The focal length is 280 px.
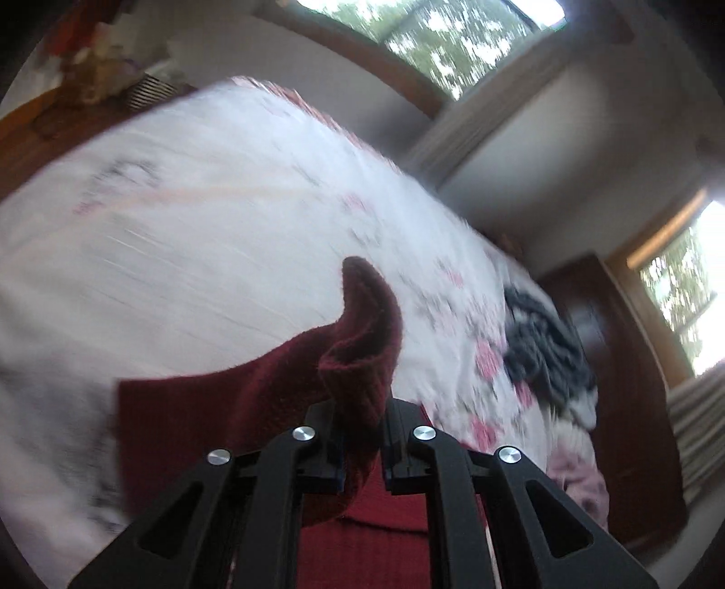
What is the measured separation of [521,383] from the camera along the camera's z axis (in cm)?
74.6

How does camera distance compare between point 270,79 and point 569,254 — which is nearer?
point 270,79

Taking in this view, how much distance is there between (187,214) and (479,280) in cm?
95.0

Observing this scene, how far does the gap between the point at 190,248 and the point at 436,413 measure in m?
0.516

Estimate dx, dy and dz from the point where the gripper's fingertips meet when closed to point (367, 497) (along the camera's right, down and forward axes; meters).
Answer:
(0.007, 0.218, 0.176)

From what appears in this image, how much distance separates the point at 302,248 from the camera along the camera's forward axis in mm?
517

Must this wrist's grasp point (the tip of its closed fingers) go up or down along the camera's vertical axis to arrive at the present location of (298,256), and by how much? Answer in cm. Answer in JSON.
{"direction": "up", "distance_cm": 13.0}

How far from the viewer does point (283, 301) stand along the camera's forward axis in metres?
0.426

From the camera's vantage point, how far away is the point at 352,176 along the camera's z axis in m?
0.816

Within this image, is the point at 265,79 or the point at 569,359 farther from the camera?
the point at 265,79

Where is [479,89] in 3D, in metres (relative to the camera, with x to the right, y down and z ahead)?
(0.631, -1.170, 1.042)

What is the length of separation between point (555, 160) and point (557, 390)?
4.901 feet

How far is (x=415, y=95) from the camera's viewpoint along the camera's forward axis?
4.023 feet

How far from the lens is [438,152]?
135.4 centimetres

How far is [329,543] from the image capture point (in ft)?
0.789

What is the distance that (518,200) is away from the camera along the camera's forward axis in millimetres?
1596

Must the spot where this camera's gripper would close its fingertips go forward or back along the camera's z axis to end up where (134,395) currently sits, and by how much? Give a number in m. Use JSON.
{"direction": "forward", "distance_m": 0.067}

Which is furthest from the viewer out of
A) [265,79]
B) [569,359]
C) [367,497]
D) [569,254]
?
[569,254]

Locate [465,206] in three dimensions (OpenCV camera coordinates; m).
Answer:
(0.678, -0.662, 1.653)

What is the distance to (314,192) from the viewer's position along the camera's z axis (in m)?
0.645

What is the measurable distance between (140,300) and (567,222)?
7.740 ft

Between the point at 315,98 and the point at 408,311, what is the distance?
54.32 inches

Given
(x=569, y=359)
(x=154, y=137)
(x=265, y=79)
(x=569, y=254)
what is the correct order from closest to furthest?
(x=154, y=137)
(x=569, y=359)
(x=265, y=79)
(x=569, y=254)

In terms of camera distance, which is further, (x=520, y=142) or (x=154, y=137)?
(x=520, y=142)

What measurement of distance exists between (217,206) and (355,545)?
566 mm

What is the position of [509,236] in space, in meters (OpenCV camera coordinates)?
(1.085, -0.525, 1.794)

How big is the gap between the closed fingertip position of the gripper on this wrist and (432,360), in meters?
0.486
